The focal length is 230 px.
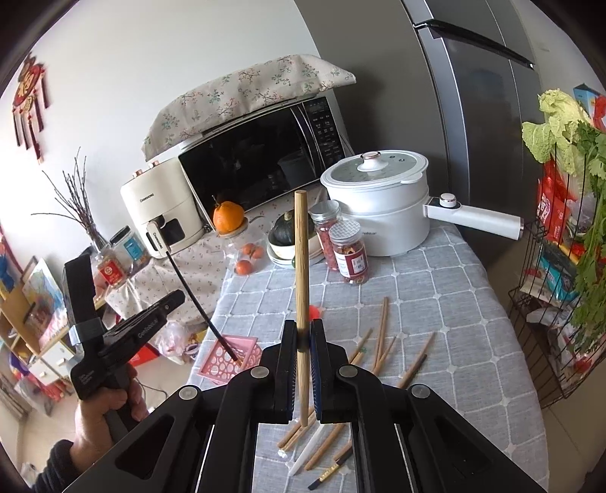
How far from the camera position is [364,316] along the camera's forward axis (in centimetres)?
38.8

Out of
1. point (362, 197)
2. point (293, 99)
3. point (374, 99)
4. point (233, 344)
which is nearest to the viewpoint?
point (233, 344)

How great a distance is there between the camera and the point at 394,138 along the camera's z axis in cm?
61.3

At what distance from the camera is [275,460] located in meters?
0.23

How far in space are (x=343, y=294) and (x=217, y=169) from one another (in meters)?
0.45

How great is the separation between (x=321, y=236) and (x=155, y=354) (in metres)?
0.98

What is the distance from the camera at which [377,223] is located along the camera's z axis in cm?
41.7

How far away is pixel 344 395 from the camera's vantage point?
0.07 meters

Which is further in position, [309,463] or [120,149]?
[120,149]

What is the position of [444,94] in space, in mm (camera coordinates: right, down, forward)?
(317, -390, 350)

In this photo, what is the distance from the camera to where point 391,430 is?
48 millimetres

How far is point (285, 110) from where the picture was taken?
0.52 meters

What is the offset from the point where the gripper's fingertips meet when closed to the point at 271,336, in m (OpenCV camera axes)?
(-0.062, 0.092, 0.289)

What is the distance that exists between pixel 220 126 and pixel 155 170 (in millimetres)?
241

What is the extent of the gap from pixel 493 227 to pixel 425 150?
1.091 feet

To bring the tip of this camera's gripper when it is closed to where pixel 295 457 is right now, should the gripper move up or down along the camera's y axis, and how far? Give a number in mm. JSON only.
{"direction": "down", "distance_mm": 215}

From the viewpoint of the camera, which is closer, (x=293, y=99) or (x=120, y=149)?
(x=293, y=99)

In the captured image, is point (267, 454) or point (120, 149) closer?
point (267, 454)

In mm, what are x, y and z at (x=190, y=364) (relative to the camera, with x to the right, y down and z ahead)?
(-467, 398, 813)

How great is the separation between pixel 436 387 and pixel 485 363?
83 millimetres

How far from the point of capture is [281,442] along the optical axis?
0.25m

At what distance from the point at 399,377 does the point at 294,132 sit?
24.04 inches

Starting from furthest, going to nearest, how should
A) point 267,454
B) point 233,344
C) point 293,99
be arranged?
point 293,99
point 233,344
point 267,454

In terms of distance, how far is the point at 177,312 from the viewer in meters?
0.72

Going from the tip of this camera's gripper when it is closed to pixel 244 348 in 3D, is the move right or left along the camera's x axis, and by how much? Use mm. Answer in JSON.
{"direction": "left", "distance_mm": 91}

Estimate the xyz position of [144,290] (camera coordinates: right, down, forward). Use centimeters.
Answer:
(-54.7, 7.9, 65.6)

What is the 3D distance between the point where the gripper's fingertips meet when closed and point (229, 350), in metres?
0.24
